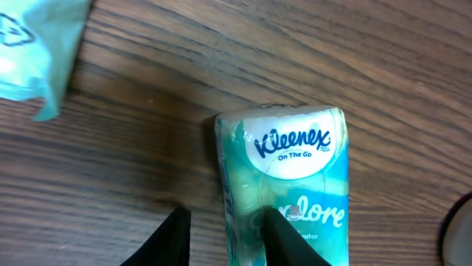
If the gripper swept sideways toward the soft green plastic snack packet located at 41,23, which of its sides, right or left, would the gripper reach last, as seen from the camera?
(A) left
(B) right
(A) left

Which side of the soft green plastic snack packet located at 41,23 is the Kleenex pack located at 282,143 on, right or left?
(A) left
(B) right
(B) right

